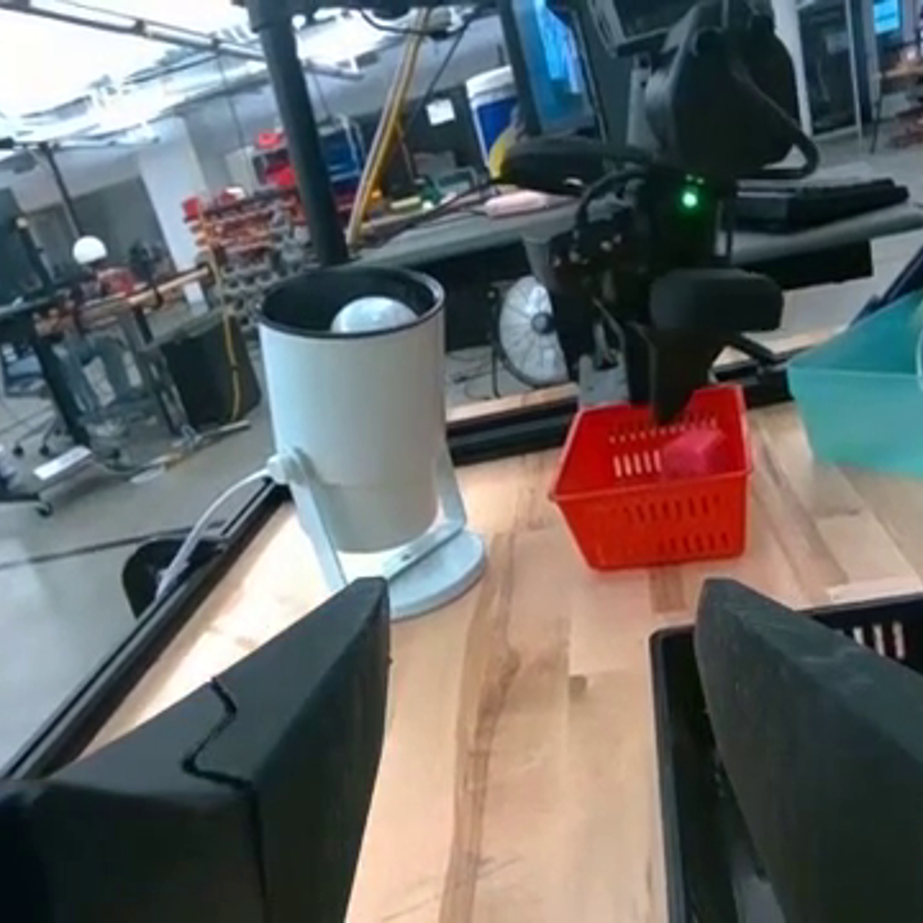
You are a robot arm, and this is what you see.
### For the slotted black bin at (916, 629), give the up-or-down offset from the gripper's boresight in the wrist image.
down: 4.2 inches

### I'm aiming for the slotted black bin at (916, 629): left or right from here?
right

### Along the approach direction, how far is the slotted black bin at (916, 629) past the fingertips?
~6.8 inches

